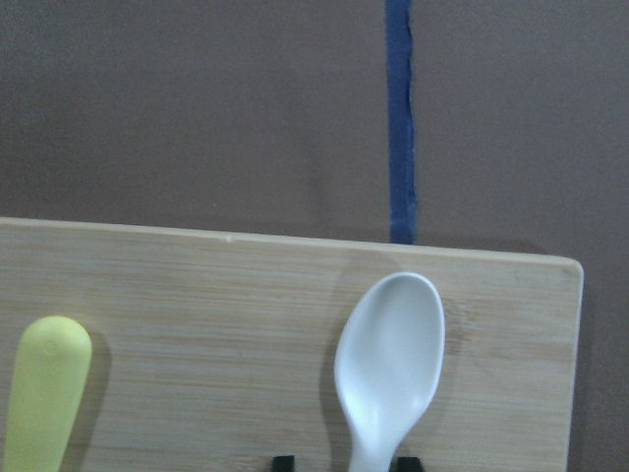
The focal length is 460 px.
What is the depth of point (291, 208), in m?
0.167
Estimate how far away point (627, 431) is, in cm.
17.0
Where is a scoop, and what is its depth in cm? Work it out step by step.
Pixel: (389, 351)
Opposite edges: (334, 370), (439, 374)
Size in pixels = √((439 - 334)² + (374 - 370)²) = 105 px
Physical size ≈ 3.3 cm
Distance from the camera = focal length × physical size / size in pixels = 460 × 3.3 / 105 = 14.5 cm
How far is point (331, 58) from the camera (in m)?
0.166
